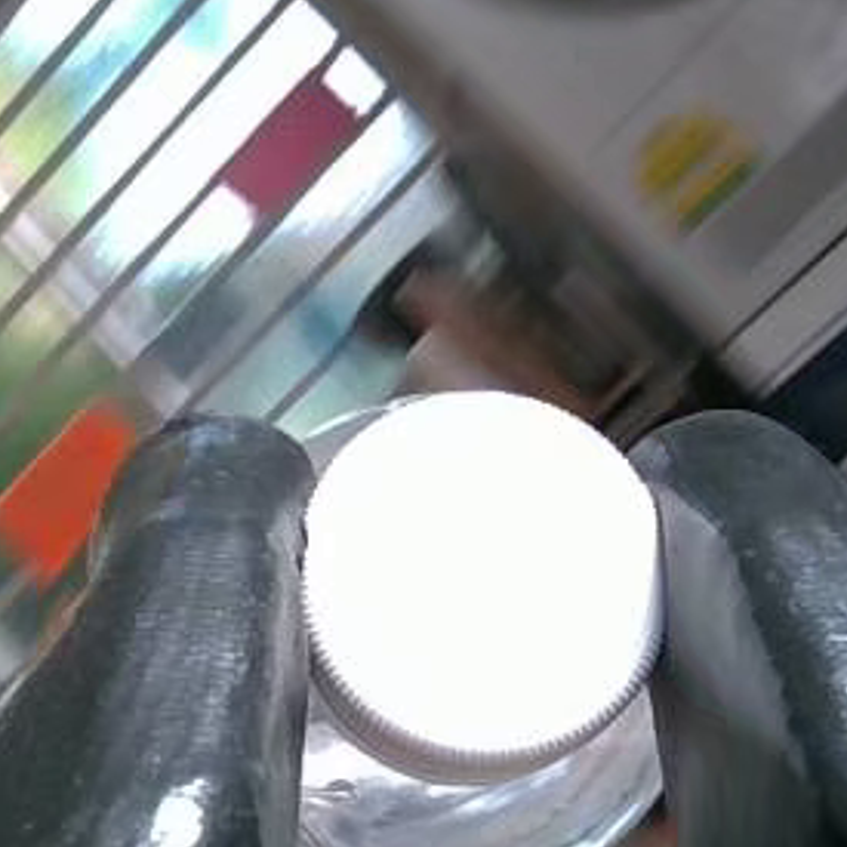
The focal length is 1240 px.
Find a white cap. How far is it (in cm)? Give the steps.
Position in the image: (482, 534)
Opposite edges: (483, 395), (483, 780)
Size in the image = 780 − 395 = 385 px
True size ≈ 2.9 cm
Distance = focal length × true size ÷ size in the image = 1240 × 2.9 ÷ 385 = 9.3 cm
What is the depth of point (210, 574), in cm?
7.5
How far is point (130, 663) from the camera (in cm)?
6.5
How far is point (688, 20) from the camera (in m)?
0.952
